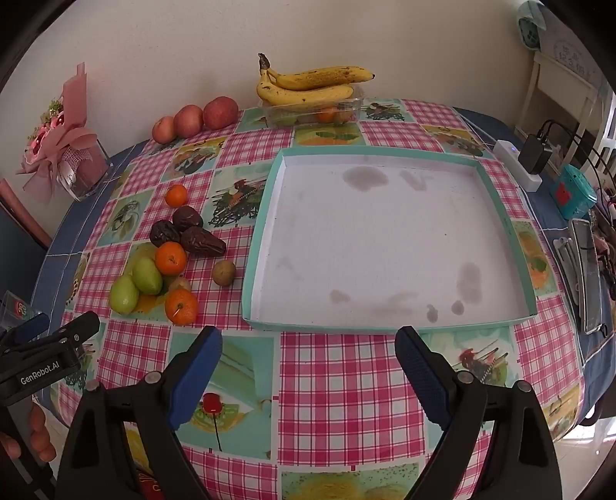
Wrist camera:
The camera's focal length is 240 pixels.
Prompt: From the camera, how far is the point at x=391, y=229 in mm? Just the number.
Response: 237

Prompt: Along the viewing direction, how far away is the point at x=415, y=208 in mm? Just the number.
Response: 247

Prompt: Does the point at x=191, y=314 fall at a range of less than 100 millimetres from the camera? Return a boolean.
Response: false

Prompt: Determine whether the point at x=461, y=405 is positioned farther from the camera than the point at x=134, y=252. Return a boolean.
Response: false

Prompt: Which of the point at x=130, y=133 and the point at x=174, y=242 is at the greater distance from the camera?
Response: point at x=130, y=133

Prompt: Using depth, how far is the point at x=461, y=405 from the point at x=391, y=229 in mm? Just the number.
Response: 205

